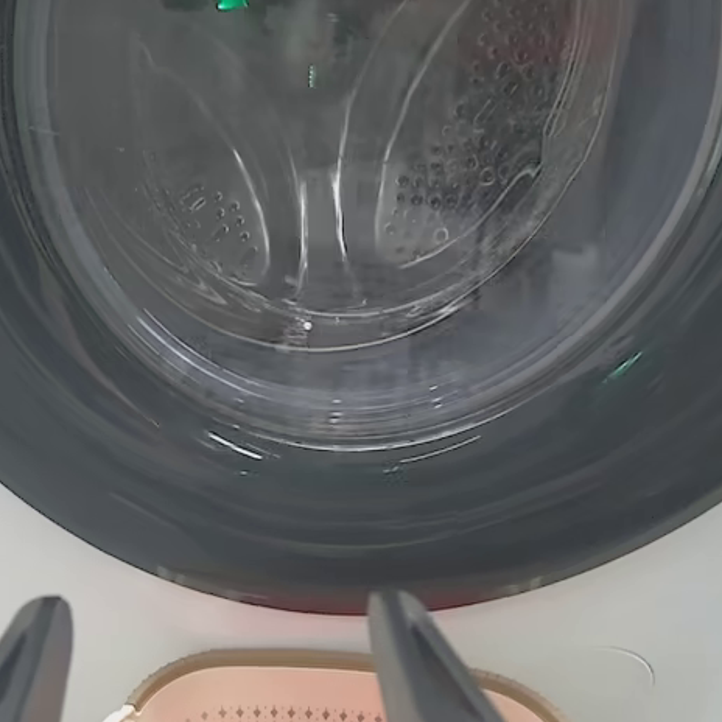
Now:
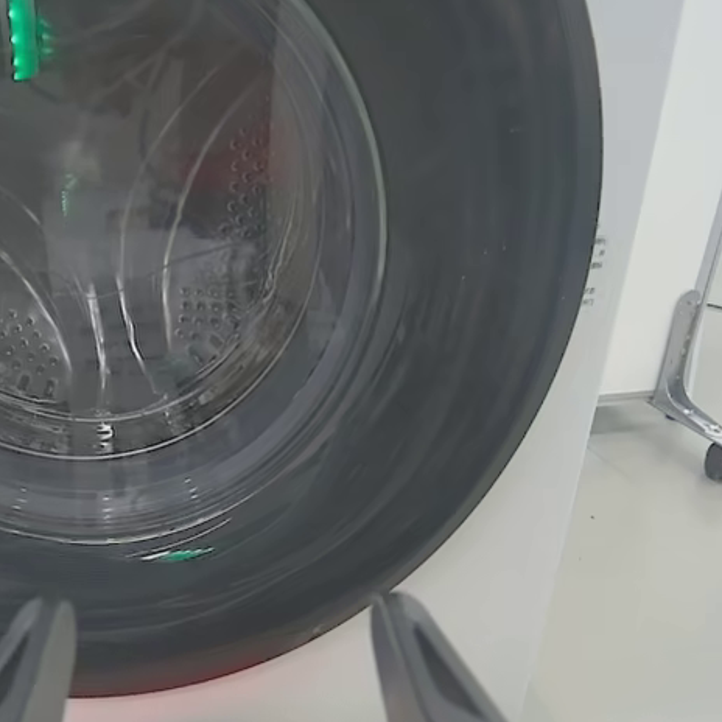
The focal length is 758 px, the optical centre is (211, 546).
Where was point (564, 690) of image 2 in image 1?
out of view
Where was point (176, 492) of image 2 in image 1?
[398, 394]
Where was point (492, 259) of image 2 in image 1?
out of view
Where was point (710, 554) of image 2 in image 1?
out of view
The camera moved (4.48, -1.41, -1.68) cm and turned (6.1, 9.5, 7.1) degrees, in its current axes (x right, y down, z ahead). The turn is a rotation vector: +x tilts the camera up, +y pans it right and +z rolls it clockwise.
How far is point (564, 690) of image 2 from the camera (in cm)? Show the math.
In image 1: out of view, so can't triangulate
Depth by eye ≈ 75.7 cm
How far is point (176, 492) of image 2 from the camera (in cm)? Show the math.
In image 1: (398, 394)
Lens distortion: small
Without the rotation = (398, 394) rotated by (-6.1, -9.5, -7.1) degrees = (253, 466)
Disparity in x = 253 − 176 = 77 px
Pixels from centre = 253 − 211 = 42 px
Depth = (focal length × move right − pixels from centre × move ahead) / disparity = (758 × 4.48 − 42 × (-1.68)) / 77 = (3395.84 − (-70.56)) / 77 = 3466.4 / 77 = 45.0 cm
